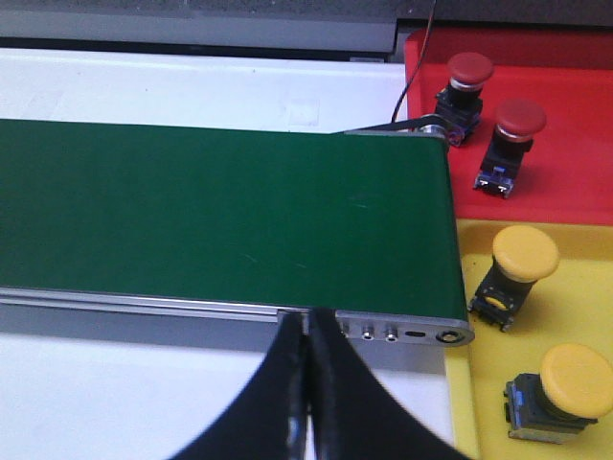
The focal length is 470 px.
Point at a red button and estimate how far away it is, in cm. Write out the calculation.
Location: (469, 67)
Opposite edges: (449, 71), (493, 65)
Size in pixels = √((493 − 449)² + (71 − 65)²) = 44 px
Physical size ≈ 3.5 cm
Distance = focal length × physical size ÷ size in pixels = 470 × 3.5 ÷ 44 = 37.4 cm
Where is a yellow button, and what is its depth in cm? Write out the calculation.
Location: (576, 373)
Opposite edges: (576, 344), (576, 415)
Size in pixels = 415 − 344 = 71 px
Physical size ≈ 3.5 cm
Distance = focal length × physical size ÷ size in pixels = 470 × 3.5 ÷ 71 = 23.2 cm
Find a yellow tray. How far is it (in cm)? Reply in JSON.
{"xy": [567, 307], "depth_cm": 34.7}
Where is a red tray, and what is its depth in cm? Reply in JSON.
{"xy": [556, 69], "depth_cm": 51.3}
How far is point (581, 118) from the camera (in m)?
0.468
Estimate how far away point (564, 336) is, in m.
0.333
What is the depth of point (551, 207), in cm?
40.1
